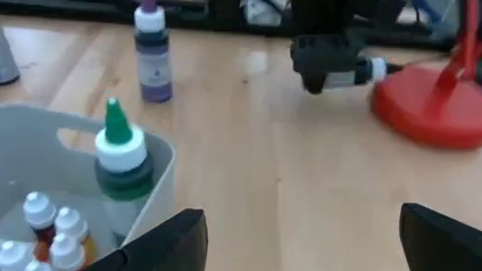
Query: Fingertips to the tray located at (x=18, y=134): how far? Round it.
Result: 24cm
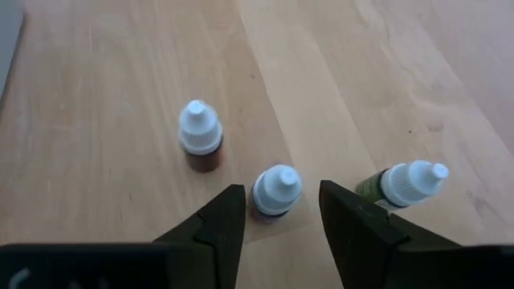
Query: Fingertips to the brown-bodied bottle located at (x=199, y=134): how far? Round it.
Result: 4cm
